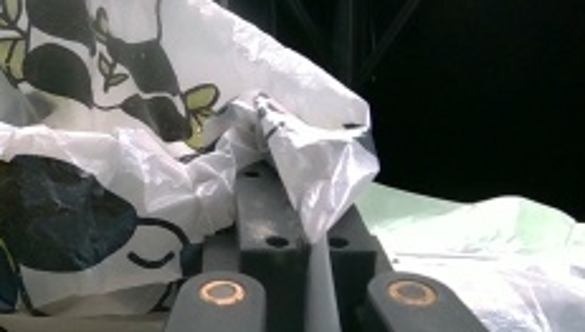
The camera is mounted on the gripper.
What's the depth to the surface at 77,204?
9.0 centimetres
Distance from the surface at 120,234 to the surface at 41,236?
1.3 centimetres
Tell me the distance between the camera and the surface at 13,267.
8.9 centimetres
